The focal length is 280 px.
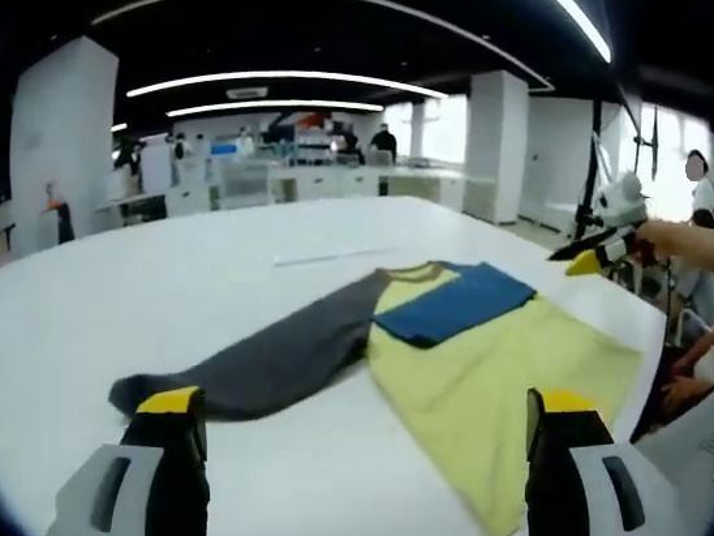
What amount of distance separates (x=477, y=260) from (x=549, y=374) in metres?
0.362

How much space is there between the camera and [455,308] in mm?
381

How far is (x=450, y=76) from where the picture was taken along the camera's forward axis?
4.170 meters

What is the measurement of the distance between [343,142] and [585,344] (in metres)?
5.438

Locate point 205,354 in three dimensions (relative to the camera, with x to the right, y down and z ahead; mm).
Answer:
(-182, 101, 282)

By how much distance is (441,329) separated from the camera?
0.335 metres

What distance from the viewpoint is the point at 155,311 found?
13.82 inches

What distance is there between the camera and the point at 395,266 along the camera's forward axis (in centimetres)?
53.4

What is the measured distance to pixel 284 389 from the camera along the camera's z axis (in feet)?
0.796

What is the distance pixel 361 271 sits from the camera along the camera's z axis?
0.505 m

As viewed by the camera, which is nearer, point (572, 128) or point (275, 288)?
point (275, 288)

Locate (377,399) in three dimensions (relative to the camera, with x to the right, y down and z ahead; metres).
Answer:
(0.019, 0.125, 0.242)

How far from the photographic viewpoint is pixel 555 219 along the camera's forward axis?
13.294ft

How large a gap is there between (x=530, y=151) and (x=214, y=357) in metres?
5.812

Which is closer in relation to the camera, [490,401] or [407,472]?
[407,472]

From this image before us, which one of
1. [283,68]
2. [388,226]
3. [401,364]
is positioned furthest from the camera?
[283,68]

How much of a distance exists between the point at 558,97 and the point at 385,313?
576.5 centimetres

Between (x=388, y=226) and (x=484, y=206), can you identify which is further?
(x=484, y=206)

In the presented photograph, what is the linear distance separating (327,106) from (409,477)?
7.193 m

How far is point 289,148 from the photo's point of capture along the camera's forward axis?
561.7 centimetres

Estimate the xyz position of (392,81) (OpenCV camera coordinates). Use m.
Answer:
(0.733, -3.994, 4.911)

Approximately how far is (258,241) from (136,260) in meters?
0.339

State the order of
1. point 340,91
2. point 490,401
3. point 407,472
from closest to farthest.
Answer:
point 407,472
point 490,401
point 340,91
